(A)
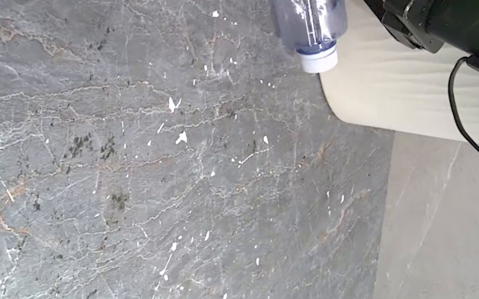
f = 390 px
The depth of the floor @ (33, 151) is 18 cm.
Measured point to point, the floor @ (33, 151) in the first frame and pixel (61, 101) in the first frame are 3 cm apart.
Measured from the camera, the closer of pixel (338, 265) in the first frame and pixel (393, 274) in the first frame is pixel (338, 265) in the first frame.
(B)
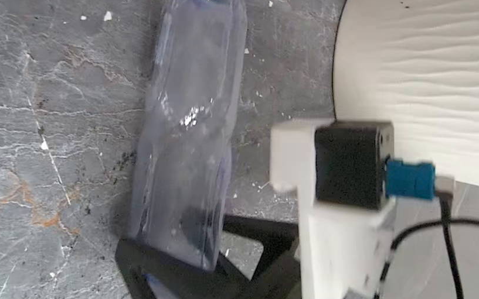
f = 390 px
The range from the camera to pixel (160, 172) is 25 cm.
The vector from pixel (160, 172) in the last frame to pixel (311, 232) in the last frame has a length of 11 cm.
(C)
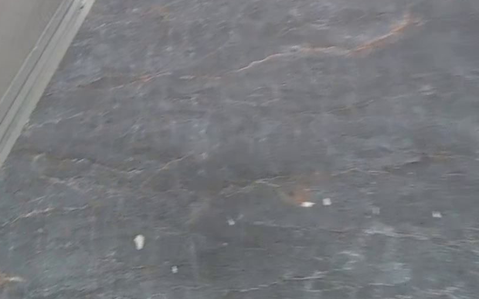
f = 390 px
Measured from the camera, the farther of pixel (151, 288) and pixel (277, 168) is pixel (277, 168).
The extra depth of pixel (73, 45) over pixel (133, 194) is 9 cm.
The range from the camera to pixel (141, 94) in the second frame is 24 cm.
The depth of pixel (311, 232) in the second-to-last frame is 17 cm.
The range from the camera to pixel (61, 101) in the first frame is 19 cm.
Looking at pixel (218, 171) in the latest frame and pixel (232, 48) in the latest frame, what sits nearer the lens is pixel (218, 171) in the latest frame.
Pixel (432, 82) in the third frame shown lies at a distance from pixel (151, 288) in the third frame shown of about 28 cm.
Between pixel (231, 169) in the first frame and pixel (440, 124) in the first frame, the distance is 22 cm.
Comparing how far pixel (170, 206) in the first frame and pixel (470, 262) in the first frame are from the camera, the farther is pixel (470, 262) in the first frame.
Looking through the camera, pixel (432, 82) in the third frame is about 37 cm away.
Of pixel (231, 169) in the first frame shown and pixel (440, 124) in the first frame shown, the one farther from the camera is pixel (440, 124) in the first frame shown.
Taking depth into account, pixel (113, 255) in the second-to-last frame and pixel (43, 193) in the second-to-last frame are 6 cm apart.
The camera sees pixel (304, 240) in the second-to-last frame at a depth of 17 cm.
